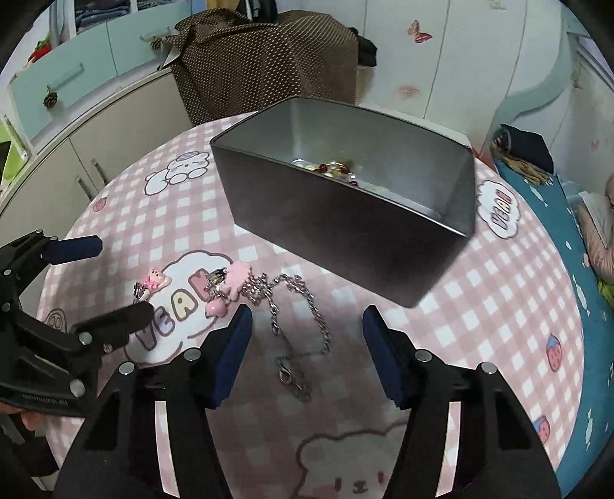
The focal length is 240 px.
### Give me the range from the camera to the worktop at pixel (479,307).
12.5 centimetres

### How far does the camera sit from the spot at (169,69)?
53.7 centimetres

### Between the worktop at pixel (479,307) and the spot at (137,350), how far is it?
22.5 centimetres

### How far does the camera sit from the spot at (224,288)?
13.1 centimetres

